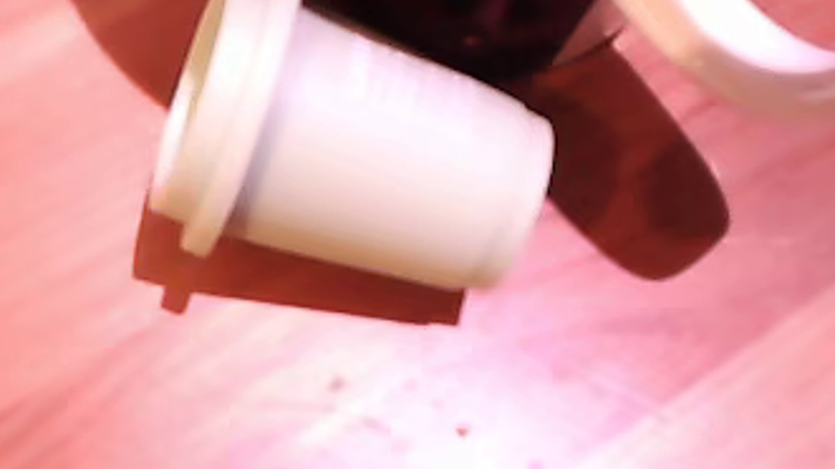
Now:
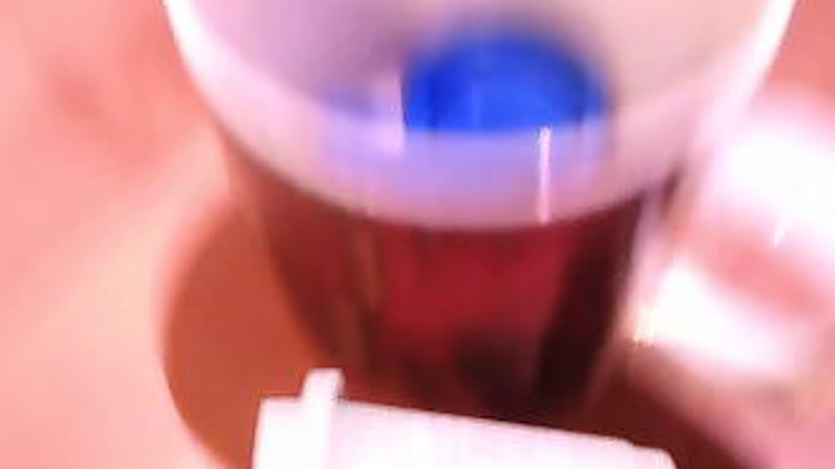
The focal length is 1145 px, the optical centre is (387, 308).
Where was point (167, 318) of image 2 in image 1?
out of view
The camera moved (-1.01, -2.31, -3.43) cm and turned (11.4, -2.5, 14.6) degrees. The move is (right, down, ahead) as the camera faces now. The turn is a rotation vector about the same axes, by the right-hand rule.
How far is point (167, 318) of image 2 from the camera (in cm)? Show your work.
Same point in image 1: out of view, so can't triangulate
Depth by eye ≈ 22.9 cm
